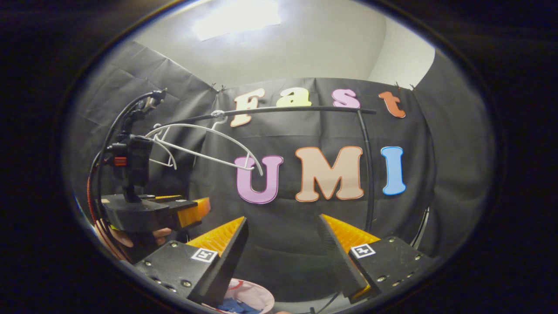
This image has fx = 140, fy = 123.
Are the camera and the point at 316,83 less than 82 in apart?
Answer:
Yes.
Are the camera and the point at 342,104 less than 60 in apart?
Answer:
Yes.
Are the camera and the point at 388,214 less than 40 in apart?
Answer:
Yes.
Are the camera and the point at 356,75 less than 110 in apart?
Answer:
Yes.
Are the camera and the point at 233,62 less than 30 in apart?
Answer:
No.
